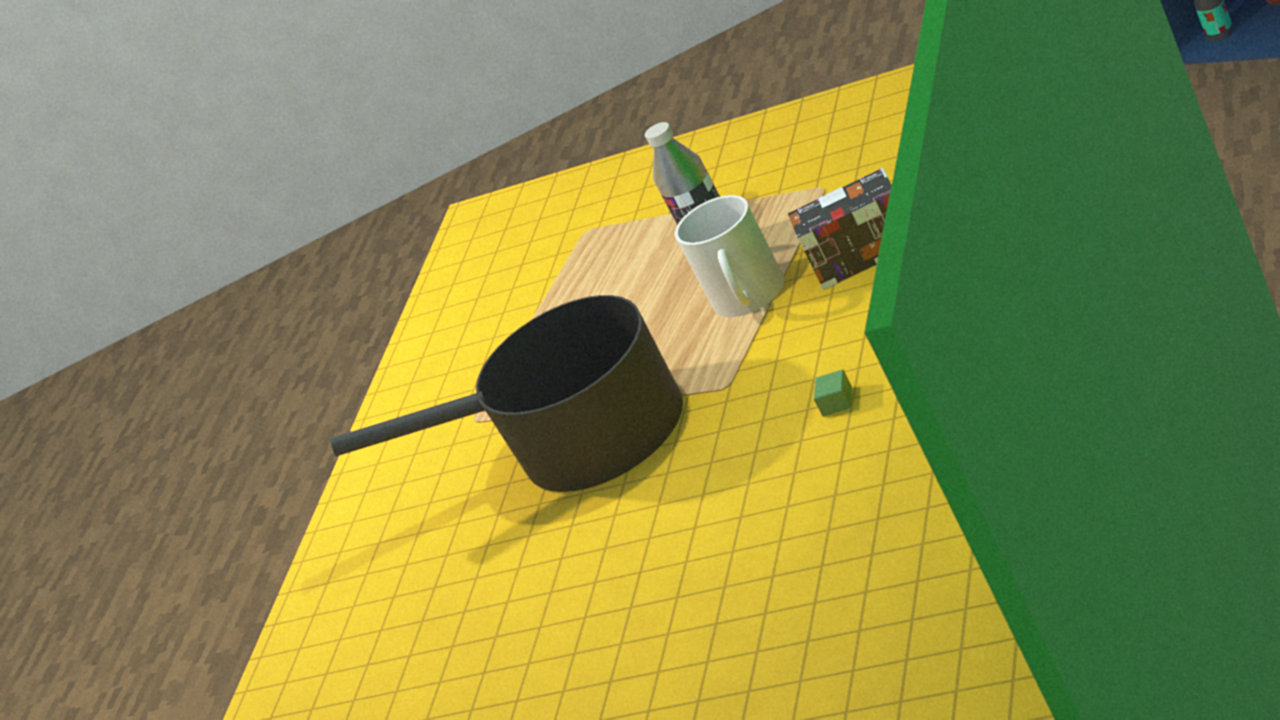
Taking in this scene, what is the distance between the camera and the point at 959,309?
178.7 cm

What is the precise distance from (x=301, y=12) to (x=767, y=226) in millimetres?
2417

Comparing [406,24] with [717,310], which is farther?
[406,24]

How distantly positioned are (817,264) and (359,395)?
210.3 cm

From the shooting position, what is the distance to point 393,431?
2586 millimetres

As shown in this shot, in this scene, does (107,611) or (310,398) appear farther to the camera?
(310,398)

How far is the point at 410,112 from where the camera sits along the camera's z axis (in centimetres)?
517.4

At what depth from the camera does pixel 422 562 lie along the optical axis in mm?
2598

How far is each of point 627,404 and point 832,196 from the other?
1.175ft

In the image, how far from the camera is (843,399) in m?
2.464

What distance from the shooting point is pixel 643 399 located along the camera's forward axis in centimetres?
254.2

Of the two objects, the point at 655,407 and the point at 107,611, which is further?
the point at 107,611

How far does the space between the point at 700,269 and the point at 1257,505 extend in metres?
0.683

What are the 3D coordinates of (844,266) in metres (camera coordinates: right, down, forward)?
(0.229, -0.105, 2.665)

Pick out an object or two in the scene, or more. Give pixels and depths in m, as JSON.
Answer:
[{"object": "box", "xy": [844, 228], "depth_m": 2.642}, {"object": "mug", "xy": [730, 256], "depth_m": 2.664}]

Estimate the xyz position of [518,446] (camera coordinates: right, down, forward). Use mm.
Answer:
(-131, 93, 2566)

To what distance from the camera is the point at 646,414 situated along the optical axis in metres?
2.548

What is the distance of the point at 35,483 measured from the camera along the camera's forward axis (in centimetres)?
493.7
